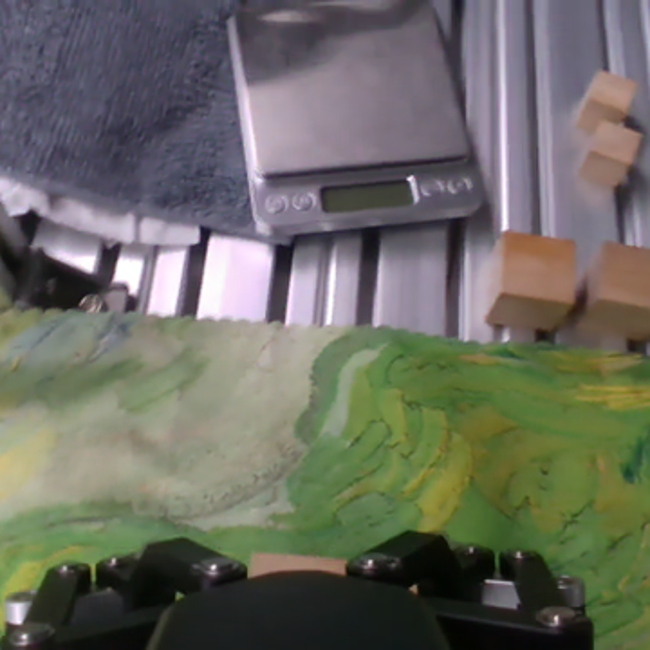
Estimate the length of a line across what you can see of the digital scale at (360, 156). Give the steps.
Physical span ~ 10.3 cm
Edges: (242, 124), (458, 101)
Span in pixels = sqrt((458 - 242)**2 + (124 - 101)**2) = 217 px
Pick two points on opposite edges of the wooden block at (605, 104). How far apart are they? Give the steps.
Physical span ~ 2.2 cm
Edges: (583, 97), (627, 112)
Span in pixels = sqrt((627 - 583)**2 + (112 - 97)**2) = 46 px
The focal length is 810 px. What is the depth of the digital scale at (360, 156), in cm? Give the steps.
Depth = focal length * physical span / span in pixels = 810 * 10.3 / 217 = 38.4 cm
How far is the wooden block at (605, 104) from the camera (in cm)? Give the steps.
Depth = focal length * physical span / span in pixels = 810 * 2.2 / 46 = 38.7 cm
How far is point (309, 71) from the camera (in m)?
0.391
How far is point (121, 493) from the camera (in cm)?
32.3
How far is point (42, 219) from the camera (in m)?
0.373
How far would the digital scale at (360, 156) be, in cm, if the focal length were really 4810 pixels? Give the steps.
Depth = focal length * physical span / span in pixels = 4810 * 10.3 / 217 = 228.3 cm
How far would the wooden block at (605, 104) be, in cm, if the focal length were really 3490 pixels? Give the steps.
Depth = focal length * physical span / span in pixels = 3490 * 2.2 / 46 = 166.9 cm
